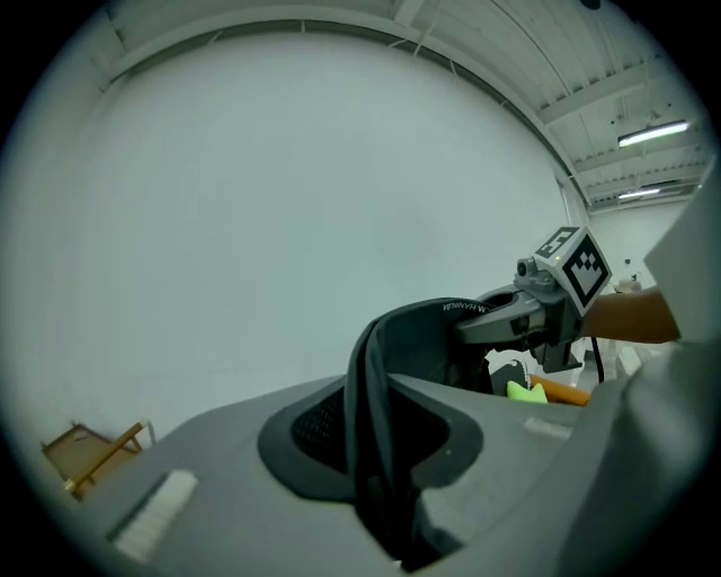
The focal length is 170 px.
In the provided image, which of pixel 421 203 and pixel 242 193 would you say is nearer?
pixel 242 193

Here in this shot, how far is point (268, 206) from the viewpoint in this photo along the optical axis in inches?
14.73

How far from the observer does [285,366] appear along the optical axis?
0.391m

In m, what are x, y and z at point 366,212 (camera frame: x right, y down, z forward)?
(0.011, -0.216, 0.448)

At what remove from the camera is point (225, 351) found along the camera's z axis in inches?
13.70

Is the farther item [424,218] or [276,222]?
[424,218]

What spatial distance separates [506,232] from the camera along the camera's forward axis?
63.6 centimetres

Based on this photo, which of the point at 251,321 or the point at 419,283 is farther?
the point at 419,283

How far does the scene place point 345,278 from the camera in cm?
43.3

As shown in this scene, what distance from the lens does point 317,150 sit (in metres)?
0.404

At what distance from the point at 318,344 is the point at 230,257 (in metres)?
0.309

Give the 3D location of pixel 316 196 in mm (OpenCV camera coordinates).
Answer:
(-123, -247, 408)

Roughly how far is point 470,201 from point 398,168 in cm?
32.8

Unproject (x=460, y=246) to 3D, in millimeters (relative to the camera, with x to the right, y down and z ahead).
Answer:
(345, -155, 544)

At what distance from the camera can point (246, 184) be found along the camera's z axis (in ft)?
1.158

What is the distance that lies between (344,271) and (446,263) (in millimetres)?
341

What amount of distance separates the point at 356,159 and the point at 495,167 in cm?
77.7

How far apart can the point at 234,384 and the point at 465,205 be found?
955 mm

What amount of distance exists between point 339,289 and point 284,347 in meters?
0.204

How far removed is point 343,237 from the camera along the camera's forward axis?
1.412 ft

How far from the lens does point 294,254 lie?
1.302ft
